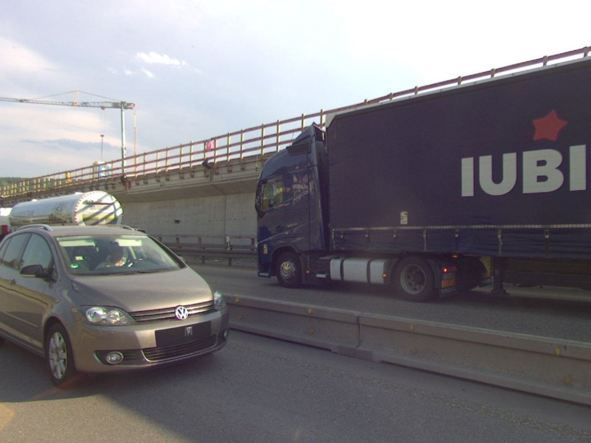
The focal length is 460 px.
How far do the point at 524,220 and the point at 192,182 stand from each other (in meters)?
21.6

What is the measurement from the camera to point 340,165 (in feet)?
36.5

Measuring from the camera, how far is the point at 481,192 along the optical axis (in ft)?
26.7

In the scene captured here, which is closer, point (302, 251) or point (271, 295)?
point (271, 295)

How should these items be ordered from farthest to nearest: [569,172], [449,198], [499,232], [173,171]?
[173,171], [449,198], [499,232], [569,172]

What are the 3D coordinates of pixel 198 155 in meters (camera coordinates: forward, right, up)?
(26.25, -5.36, 3.54)

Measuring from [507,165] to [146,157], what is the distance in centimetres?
2636

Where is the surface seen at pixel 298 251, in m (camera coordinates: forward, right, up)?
(12.44, 0.11, -0.78)

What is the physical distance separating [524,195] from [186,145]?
861 inches

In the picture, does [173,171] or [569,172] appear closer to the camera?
[569,172]

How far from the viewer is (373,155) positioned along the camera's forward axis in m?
9.80

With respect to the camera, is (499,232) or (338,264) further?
(338,264)

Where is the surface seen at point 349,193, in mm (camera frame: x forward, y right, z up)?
(10228, 1191, 590)

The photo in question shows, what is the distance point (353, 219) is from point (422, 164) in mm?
1977

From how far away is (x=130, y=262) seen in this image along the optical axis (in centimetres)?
662

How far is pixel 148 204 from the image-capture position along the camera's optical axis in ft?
106

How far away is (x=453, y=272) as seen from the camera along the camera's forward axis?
8.53 meters

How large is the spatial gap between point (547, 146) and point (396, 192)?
2.94 meters

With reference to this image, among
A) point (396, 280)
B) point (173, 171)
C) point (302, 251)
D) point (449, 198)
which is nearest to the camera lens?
point (449, 198)

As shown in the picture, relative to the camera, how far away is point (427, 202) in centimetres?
886

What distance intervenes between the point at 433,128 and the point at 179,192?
70.7ft

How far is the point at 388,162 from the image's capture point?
9.53 metres

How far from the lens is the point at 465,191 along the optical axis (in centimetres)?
831
